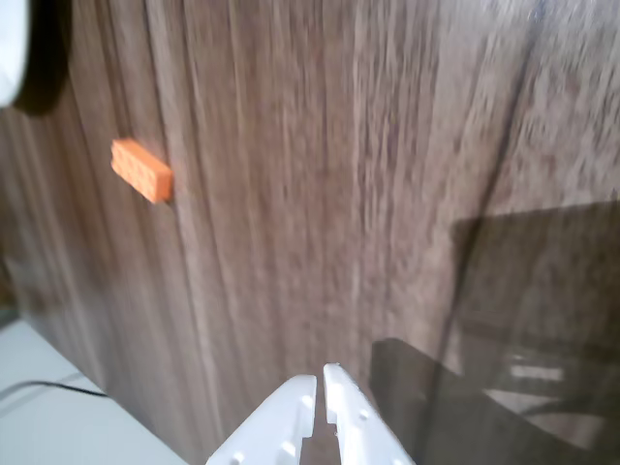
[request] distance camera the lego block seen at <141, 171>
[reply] 16.9 cm
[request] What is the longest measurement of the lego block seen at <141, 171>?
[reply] 4.1 cm
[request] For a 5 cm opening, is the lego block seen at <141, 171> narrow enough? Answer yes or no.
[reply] yes
